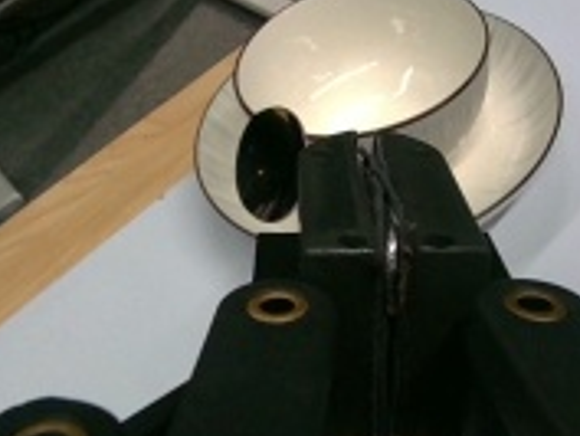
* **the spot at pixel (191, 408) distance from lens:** 0.061 m
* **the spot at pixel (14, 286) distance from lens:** 0.404 m
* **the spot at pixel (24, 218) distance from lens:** 0.441 m
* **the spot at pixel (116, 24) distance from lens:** 1.768 m
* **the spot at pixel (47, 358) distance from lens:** 0.340 m
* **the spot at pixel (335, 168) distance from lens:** 0.107 m
